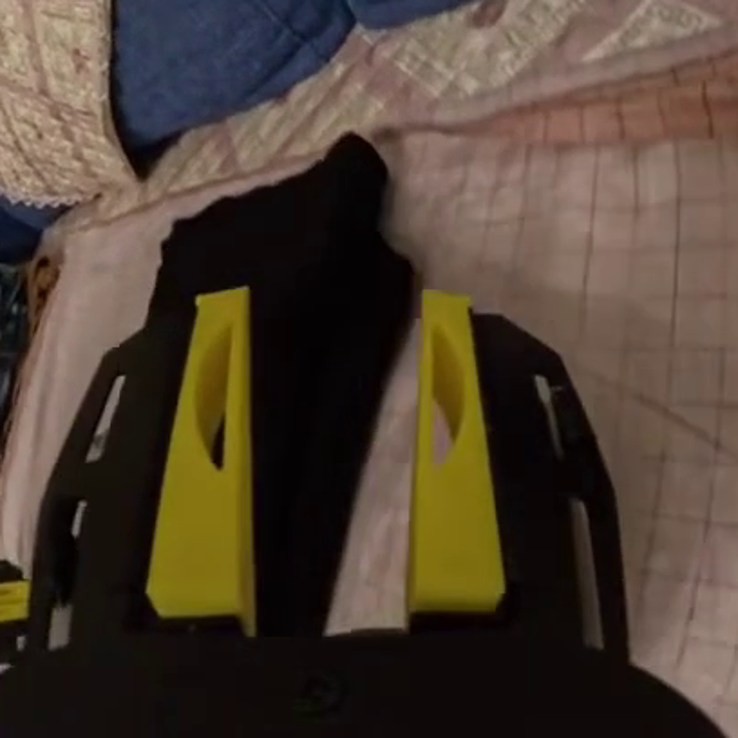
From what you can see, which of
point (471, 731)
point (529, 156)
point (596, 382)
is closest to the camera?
point (471, 731)

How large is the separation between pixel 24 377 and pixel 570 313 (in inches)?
37.37

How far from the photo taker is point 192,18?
14.93 inches

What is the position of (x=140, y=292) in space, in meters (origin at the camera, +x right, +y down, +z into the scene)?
(-0.260, -0.083, 0.537)

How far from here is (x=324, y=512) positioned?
0.26m

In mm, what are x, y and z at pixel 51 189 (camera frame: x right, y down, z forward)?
(-580, -312, 775)

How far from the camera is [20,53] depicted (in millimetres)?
465

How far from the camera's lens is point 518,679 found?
5.1 cm

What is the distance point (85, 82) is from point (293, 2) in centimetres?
27.0

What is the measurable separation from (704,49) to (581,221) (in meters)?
0.12

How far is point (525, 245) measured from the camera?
0.774 ft

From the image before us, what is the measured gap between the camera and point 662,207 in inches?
7.59

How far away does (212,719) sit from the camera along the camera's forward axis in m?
0.05

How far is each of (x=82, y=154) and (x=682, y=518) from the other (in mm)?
779

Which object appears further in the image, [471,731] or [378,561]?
[378,561]

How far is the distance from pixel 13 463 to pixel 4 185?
0.57m

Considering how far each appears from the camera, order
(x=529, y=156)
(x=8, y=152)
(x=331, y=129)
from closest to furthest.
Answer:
(x=529, y=156) → (x=331, y=129) → (x=8, y=152)

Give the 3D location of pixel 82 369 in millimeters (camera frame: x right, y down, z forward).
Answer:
(-368, 9, 594)

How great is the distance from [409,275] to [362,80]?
22.1 cm

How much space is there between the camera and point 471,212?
0.26 meters

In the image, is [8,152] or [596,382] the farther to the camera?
[8,152]

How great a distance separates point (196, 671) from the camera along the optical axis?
0.166 ft

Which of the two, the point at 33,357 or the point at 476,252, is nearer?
the point at 476,252
